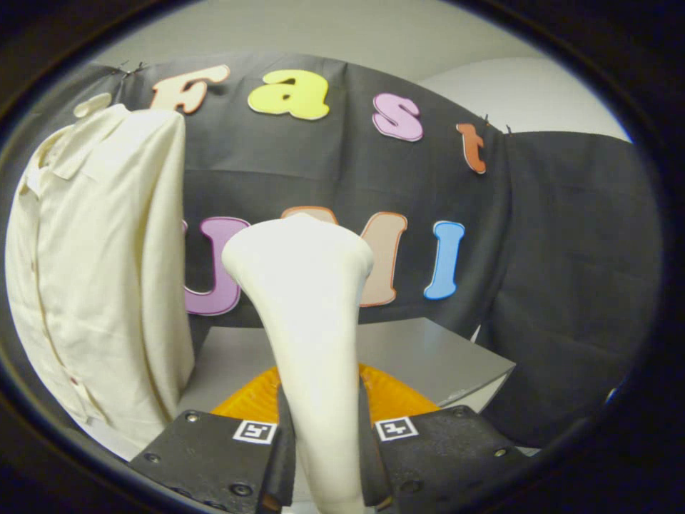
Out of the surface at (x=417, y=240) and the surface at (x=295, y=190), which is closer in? the surface at (x=295, y=190)
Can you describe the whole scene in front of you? A smooth white object with a flared end is held upright between the gripper's jaws, in front of a grey surface. A cream-coloured garment hangs on the left, and behind it is a black cloth backdrop with two rows of colourful letters, the top one reading 'Fast'.
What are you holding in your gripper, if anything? A smooth white object with a flared end
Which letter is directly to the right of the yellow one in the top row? A purple letter s
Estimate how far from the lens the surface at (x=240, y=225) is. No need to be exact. 504 mm
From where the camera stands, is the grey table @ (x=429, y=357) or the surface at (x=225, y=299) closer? the grey table @ (x=429, y=357)
